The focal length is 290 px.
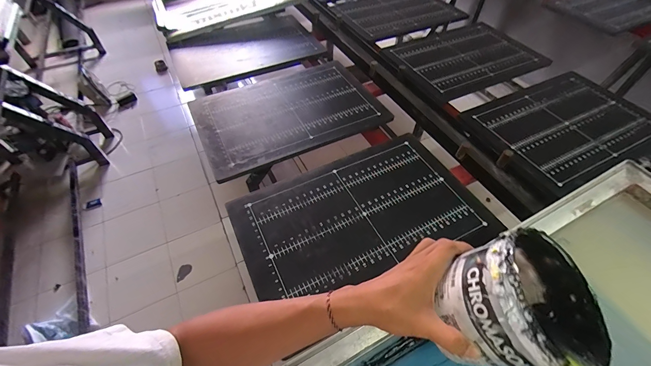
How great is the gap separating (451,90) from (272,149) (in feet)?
2.160

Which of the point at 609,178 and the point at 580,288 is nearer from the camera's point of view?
the point at 580,288

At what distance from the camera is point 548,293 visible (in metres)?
0.323

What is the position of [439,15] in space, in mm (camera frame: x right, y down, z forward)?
(515, -755, 1318)

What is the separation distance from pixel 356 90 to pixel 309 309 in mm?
853

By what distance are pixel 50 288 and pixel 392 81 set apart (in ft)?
5.870

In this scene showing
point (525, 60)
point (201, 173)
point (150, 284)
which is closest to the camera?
point (525, 60)

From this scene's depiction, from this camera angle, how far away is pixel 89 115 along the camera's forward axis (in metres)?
2.106

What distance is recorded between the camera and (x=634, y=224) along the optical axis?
0.520 metres

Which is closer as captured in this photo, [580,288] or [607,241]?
[580,288]

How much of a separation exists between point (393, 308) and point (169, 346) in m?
0.240

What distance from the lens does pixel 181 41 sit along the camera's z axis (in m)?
1.314

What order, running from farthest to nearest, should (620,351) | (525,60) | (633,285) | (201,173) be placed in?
1. (201,173)
2. (525,60)
3. (633,285)
4. (620,351)

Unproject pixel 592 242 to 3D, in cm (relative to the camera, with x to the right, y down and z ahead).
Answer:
(50.8, 11.4, 55.7)

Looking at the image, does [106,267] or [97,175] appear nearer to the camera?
[106,267]

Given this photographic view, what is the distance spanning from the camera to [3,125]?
5.736ft

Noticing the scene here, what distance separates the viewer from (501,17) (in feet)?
7.395

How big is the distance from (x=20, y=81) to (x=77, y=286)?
131.4cm

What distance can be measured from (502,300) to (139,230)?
5.969ft

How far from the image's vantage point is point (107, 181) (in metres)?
1.861

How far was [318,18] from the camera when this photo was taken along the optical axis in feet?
4.185

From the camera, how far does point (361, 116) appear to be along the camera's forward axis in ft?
3.174

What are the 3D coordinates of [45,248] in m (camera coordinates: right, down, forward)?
(-1.428, 0.336, 1.492)
